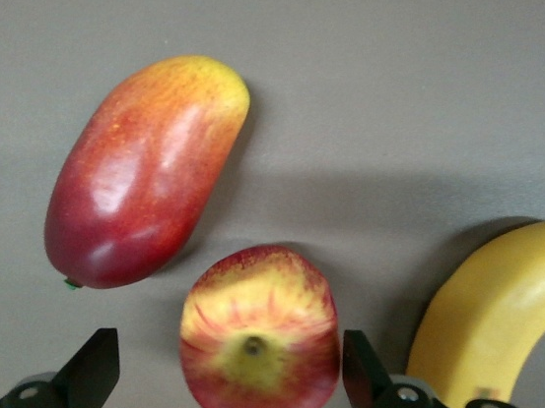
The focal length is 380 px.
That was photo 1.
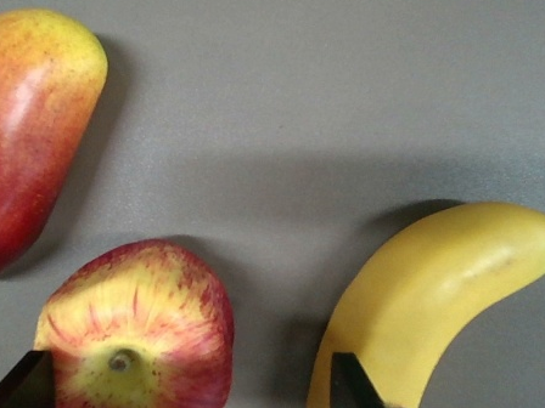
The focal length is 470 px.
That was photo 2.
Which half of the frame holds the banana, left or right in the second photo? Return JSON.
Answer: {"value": "right"}
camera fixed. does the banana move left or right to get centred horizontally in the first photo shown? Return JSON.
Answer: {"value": "left"}
